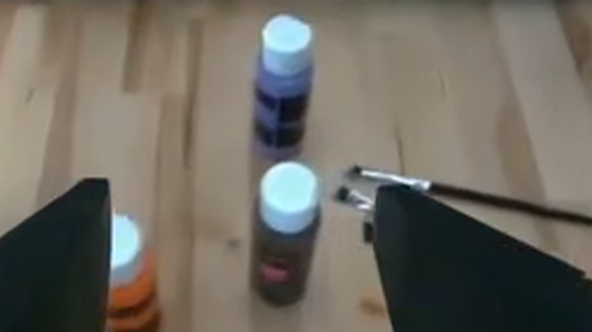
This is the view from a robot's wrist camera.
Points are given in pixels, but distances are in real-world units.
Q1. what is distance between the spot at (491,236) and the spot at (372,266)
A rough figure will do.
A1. Looks like 36 cm.

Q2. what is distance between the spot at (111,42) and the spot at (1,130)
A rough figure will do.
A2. Looks like 10 cm.

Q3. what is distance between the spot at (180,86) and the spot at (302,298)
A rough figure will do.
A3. Looks like 17 cm.

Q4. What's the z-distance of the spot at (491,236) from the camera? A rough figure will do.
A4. Looks like 9 cm.

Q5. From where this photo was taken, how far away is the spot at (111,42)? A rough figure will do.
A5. 52 cm.

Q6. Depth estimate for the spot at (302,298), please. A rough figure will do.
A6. Approximately 43 cm.

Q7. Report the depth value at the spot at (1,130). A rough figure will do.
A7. It's 47 cm away.

